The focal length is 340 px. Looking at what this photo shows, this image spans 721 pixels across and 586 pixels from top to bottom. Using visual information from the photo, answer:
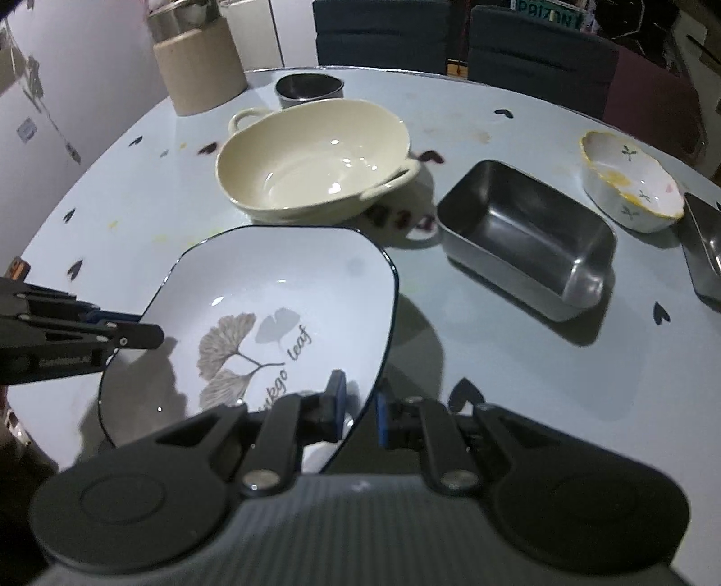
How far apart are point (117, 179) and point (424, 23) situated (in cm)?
77.8

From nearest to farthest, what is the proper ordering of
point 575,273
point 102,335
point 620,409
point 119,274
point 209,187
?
point 102,335
point 620,409
point 575,273
point 119,274
point 209,187

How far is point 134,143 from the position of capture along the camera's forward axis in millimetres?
451

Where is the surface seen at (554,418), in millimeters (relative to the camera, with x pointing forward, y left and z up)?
(195, -135, -77)

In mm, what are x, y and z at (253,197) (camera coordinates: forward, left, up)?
(307, 106, 109)

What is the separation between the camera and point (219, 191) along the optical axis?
338 mm

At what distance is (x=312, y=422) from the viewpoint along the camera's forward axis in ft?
0.303

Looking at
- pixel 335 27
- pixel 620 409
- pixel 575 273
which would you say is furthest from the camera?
pixel 335 27

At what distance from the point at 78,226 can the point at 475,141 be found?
56.0 cm

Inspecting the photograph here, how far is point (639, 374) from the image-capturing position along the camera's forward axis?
7.80 inches

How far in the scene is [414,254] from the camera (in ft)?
0.889

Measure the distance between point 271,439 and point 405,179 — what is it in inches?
8.09

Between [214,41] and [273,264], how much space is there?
46.6 cm

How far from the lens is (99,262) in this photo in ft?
1.009

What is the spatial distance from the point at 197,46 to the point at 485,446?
0.601m

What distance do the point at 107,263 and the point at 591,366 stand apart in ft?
1.604

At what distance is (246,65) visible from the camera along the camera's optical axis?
1940 millimetres

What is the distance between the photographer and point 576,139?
0.355 meters

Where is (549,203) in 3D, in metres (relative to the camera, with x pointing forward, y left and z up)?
(0.245, -0.163, 0.090)

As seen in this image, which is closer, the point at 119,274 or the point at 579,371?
the point at 579,371

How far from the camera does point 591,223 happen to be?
0.226 m

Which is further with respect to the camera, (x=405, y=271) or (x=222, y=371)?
(x=405, y=271)

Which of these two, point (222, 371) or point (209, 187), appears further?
point (209, 187)
